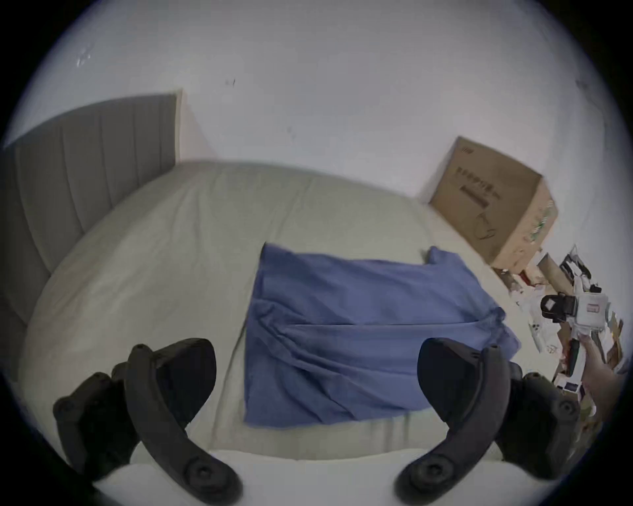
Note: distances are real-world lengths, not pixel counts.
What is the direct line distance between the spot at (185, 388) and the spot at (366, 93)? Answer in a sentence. The distance separating the spot at (185, 388) and the spot at (366, 93) is roughly 105.0 centimeters.
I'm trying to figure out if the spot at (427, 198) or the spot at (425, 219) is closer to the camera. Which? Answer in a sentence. Of the spot at (427, 198) and the spot at (425, 219), the one in front from the camera's view is the spot at (425, 219).
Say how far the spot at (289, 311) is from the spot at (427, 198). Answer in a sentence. The estimated distance from the spot at (427, 198) to the spot at (289, 311) is 119.0 centimeters.
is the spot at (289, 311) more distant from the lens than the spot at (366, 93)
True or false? false
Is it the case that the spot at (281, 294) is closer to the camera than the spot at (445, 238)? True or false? true
